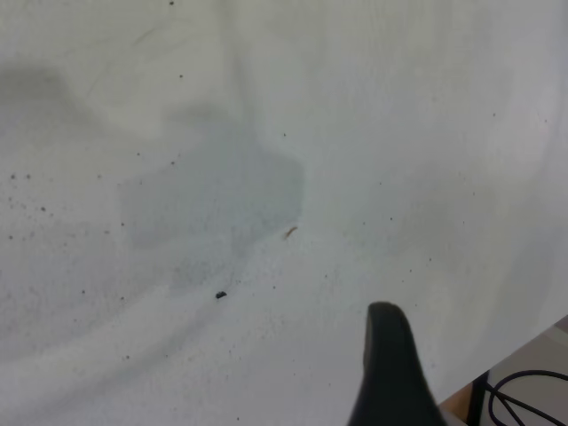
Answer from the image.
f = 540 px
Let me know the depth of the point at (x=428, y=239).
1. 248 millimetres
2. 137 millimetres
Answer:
1. 248 millimetres
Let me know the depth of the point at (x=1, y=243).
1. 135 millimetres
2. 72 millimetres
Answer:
1. 135 millimetres
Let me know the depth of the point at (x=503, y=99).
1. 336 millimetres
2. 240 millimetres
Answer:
2. 240 millimetres
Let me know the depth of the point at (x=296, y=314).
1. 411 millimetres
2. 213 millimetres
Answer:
2. 213 millimetres
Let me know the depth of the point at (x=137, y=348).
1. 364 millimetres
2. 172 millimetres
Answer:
2. 172 millimetres
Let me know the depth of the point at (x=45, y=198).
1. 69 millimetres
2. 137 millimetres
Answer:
2. 137 millimetres
